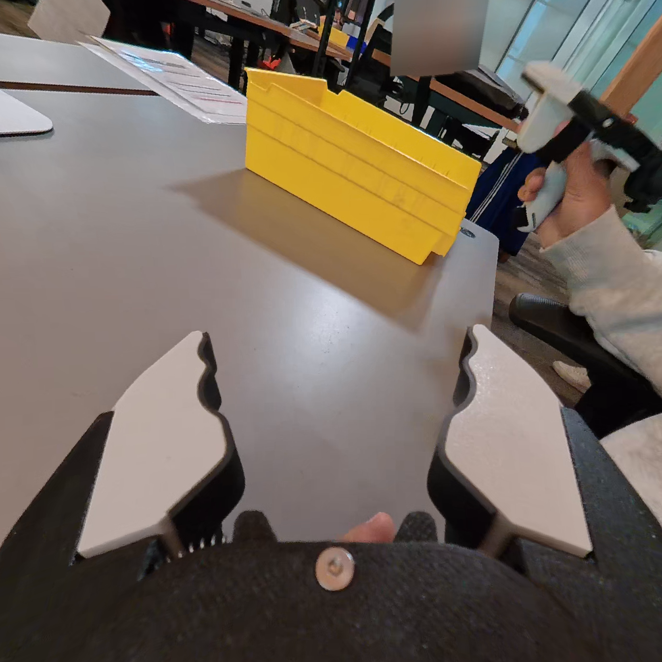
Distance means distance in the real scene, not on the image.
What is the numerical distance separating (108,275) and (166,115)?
1.211 ft

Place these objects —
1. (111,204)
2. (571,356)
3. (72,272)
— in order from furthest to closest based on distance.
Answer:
(571,356) → (111,204) → (72,272)

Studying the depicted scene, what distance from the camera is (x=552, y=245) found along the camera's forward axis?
351 mm

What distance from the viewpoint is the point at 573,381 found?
167.1 cm

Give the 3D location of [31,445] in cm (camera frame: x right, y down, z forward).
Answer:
(-13.2, 5.1, 14.4)

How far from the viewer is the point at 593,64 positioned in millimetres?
4683

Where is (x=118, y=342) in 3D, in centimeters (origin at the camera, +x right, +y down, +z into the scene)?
(-12.5, 0.8, 19.6)

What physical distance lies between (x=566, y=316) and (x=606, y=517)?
0.394m

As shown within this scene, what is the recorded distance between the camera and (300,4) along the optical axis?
3079 millimetres

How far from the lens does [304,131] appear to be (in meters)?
0.380

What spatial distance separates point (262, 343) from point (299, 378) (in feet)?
0.126

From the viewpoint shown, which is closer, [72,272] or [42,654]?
[42,654]

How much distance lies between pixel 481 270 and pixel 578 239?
0.504ft

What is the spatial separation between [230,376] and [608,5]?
715.4 cm

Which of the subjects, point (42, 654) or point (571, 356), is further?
point (571, 356)

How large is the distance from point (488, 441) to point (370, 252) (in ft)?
1.128

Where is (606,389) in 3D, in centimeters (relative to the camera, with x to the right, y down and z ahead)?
(31.4, 6.8, 35.7)

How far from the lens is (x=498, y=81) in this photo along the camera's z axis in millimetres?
1454

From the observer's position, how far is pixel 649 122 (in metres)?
4.337

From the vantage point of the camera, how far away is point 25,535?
0.189ft

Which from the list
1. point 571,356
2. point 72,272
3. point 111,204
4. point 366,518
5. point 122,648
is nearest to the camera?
point 122,648

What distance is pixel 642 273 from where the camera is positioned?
1.036ft

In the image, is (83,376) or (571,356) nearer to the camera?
(83,376)
